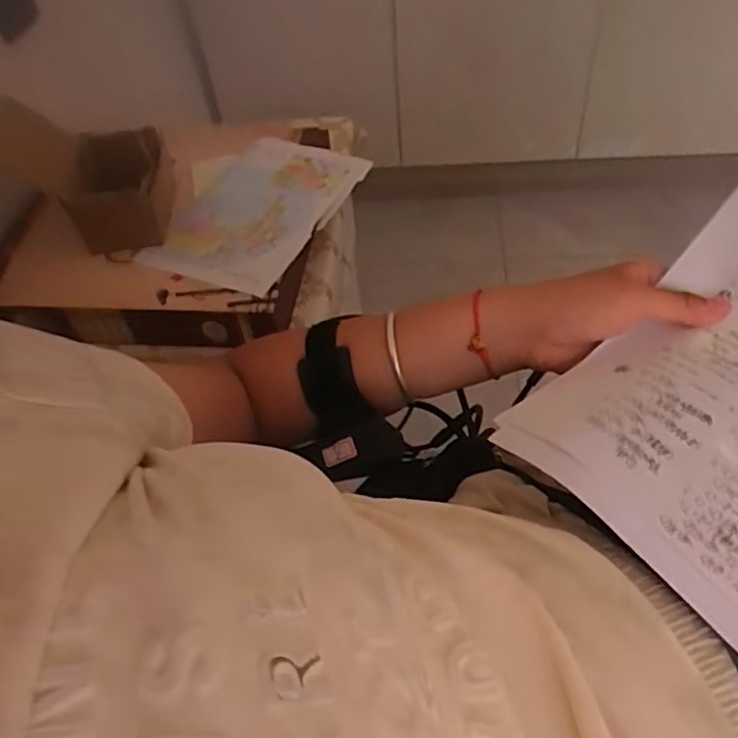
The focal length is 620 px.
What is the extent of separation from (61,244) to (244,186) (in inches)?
8.61

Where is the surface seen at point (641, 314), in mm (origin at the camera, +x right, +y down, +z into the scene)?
(153, -30, 347)

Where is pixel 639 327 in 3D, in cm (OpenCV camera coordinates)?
(15.2, -2.3, 34.8)

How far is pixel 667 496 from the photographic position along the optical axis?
10.97 inches

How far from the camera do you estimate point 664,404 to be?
311 millimetres

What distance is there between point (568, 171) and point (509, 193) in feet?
0.45

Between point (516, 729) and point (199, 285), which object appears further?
point (199, 285)

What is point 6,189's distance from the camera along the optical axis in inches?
25.72

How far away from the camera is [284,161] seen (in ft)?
2.49

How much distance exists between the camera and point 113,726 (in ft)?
0.42

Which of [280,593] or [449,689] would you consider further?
[449,689]

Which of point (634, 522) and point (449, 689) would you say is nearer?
point (449, 689)

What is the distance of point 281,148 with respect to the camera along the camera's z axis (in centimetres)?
77.3

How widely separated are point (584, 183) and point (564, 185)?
4.6cm

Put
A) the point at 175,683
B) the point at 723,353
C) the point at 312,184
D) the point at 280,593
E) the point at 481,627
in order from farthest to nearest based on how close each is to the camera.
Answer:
the point at 312,184 > the point at 723,353 > the point at 481,627 > the point at 280,593 > the point at 175,683

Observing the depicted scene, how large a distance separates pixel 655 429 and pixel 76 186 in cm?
59.9

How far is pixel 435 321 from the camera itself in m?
0.38

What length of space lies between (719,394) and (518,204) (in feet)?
4.04

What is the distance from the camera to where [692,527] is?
0.885ft

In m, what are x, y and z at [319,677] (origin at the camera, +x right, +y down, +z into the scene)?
(-0.012, 0.073, 0.147)

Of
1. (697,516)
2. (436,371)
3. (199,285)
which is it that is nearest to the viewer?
(697,516)

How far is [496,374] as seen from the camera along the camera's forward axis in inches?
15.49

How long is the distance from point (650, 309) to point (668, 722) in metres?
0.21
